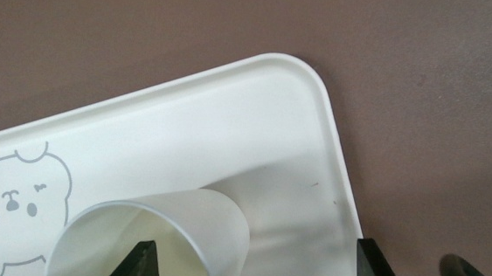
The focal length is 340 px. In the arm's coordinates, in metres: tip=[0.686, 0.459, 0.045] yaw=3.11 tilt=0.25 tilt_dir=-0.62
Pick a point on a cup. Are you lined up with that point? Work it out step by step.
Cup: pixel (198, 229)
Going straight down, the gripper lands at: (275, 222)
Error right in the picture ≈ -0.017 m
Error up in the picture ≈ 0.014 m, after correcting for the viewing angle (in raw pixels, the point is below the landing spot)
Picture right, in the arm's axes = (cos(yaw), sin(yaw)) = (cos(3.11), sin(3.11)) = (-1.000, 0.032)
Picture up, in the arm's axes = (-sin(yaw), cos(yaw)) = (-0.032, -1.000)
Move = error right × picture right + error up × picture up = -0.017 × (-1.000, 0.032) + 0.014 × (-0.032, -1.000) = (0.017, -0.015) m
New position = tip + move = (0.686, 0.459) + (0.017, -0.015) = (0.703, 0.444) m
Distance to move = √(0.017² + (-0.015)²) = 0.023 m
Lined up (within 0.02 m)? 0.023 ≥ 0.02, so no
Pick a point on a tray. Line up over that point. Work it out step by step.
Tray: pixel (245, 129)
Going straight down, the gripper lands at: (275, 222)
Error right in the picture ≈ -0.018 m
Error up in the picture ≈ 0.056 m
Picture right, in the arm's axes = (cos(yaw), sin(yaw)) = (cos(3.11), sin(3.11)) = (-1.000, 0.032)
Picture up, in the arm's axes = (-sin(yaw), cos(yaw)) = (-0.032, -1.000)
Move = error right × picture right + error up × picture up = -0.018 × (-1.000, 0.032) + 0.056 × (-0.032, -1.000) = (0.016, -0.057) m
New position = tip + move = (0.686, 0.459) + (0.016, -0.057) = (0.702, 0.402) m
Distance to move = √(0.016² + (-0.057)²) = 0.059 m
Already lined up (within 0.02 m)? 0.059 ≥ 0.02, so no
